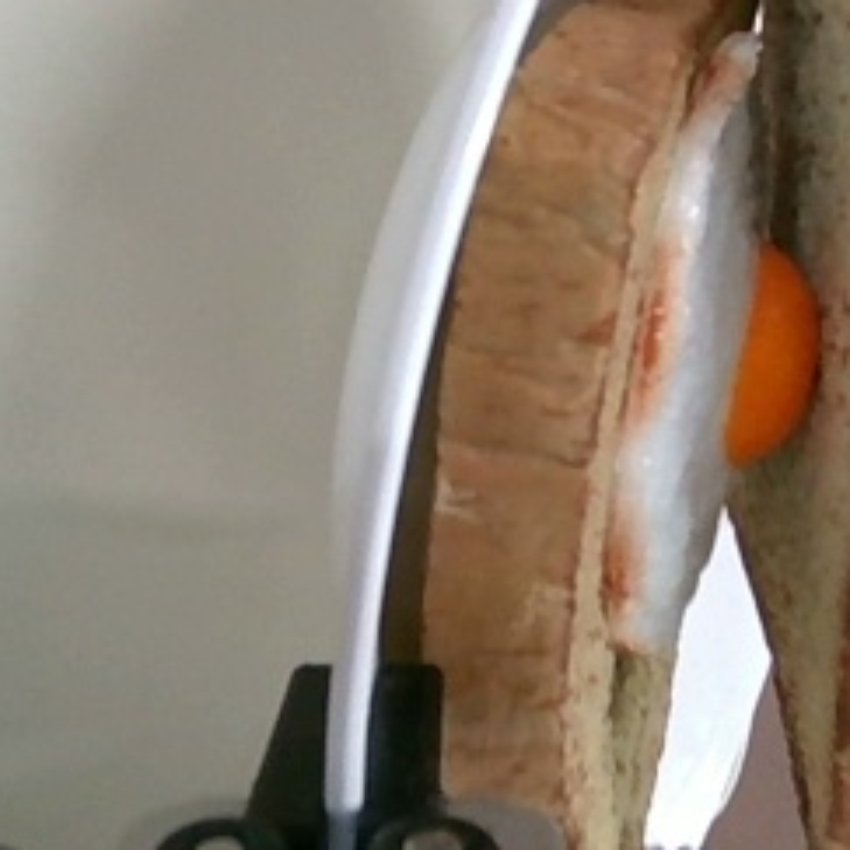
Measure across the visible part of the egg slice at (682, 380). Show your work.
Actual span ~ 8.0 cm
Endpoints: (647, 651), (728, 40)
Span in the image = sqrt((728 - 647)**2 + (651 - 40)**2) = 616 px
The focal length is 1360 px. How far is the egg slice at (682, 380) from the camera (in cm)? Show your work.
Depth = focal length * actual span / span in the image = 1360 * 8.0 / 616 = 17.7 cm
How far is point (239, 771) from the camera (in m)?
0.230
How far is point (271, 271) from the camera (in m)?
0.236
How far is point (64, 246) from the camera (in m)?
0.195
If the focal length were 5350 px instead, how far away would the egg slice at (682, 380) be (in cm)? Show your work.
Depth = focal length * actual span / span in the image = 5350 * 8.0 / 616 = 69.5 cm
